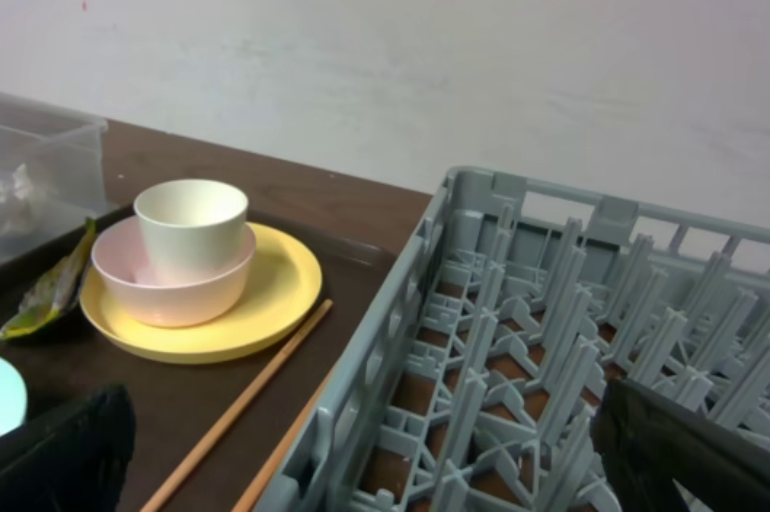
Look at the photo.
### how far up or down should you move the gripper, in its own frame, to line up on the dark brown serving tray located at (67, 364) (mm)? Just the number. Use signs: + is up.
-127

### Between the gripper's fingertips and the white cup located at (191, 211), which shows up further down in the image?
the gripper's fingertips

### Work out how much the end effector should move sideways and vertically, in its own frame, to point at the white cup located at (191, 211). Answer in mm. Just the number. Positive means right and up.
[-126, -51]

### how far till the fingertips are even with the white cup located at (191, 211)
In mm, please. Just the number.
261

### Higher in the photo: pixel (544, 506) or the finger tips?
the finger tips

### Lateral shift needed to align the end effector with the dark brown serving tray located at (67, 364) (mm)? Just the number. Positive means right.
-192

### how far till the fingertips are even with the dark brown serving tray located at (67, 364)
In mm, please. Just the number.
177

